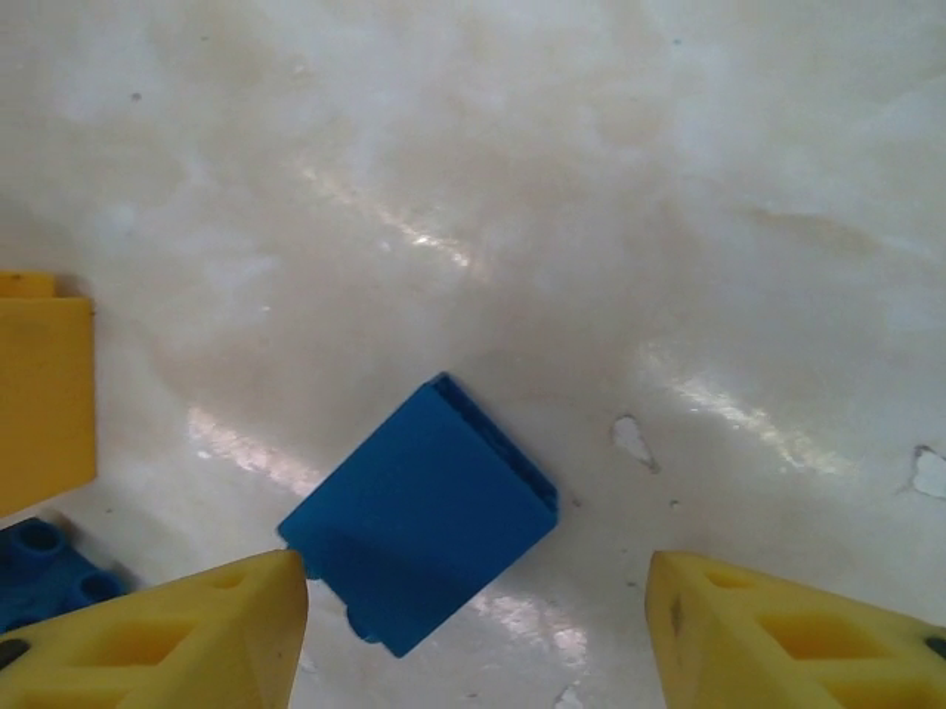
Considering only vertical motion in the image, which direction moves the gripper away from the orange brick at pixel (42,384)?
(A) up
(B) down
(B)
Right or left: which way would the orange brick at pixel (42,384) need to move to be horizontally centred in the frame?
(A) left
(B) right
(B)
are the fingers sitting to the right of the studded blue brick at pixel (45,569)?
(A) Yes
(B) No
(A)
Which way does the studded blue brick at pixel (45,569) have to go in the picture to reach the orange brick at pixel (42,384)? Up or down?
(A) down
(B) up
(B)
